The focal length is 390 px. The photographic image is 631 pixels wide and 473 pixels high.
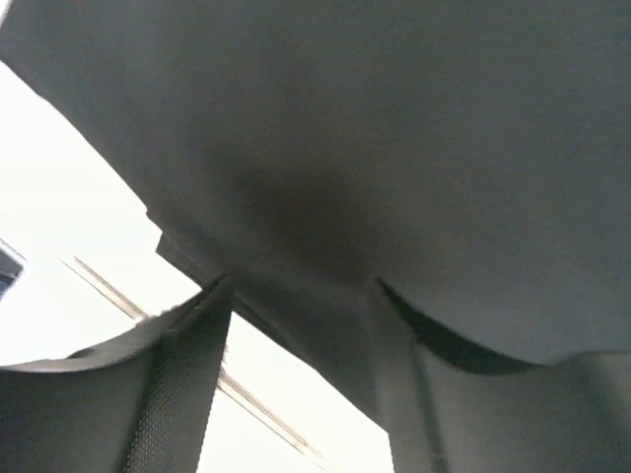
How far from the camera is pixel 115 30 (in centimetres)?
15.5

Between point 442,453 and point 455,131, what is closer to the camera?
point 442,453

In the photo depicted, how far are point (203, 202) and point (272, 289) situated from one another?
52 millimetres

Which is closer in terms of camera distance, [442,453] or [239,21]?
[442,453]

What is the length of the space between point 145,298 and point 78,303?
0.140ft

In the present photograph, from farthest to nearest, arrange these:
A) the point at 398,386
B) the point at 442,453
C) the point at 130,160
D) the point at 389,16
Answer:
the point at 130,160
the point at 389,16
the point at 398,386
the point at 442,453

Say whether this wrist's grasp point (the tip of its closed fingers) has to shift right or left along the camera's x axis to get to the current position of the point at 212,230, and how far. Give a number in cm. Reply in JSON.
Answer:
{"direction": "left", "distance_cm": 4.2}

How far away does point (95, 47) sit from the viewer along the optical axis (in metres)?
0.159

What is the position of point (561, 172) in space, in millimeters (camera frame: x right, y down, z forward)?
(95, -27, 148)

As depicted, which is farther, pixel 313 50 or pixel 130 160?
pixel 130 160

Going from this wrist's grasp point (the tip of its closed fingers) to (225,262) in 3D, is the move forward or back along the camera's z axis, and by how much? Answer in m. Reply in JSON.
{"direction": "forward", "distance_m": 0.035}

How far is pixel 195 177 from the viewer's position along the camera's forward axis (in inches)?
6.86

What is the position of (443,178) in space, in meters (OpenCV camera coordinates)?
(0.051, -0.026, 0.156)

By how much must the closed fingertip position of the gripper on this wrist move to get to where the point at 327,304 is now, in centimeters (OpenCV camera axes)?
(1.2, 1.3, 3.7)

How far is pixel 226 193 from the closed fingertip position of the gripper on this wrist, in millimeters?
57

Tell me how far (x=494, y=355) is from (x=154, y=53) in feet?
0.534

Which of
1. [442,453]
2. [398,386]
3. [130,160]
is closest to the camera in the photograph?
[442,453]

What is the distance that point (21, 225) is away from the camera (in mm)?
208

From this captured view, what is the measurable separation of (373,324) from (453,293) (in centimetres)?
5.6

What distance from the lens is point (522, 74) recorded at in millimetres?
137

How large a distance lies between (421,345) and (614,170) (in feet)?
0.396

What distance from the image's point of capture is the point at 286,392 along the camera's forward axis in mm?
230

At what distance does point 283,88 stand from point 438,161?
68 mm

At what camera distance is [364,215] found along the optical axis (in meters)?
0.166

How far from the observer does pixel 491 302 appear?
17.0cm

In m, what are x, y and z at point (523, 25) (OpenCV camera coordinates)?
(0.072, -0.075, 0.132)

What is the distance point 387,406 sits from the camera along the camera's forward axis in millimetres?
107
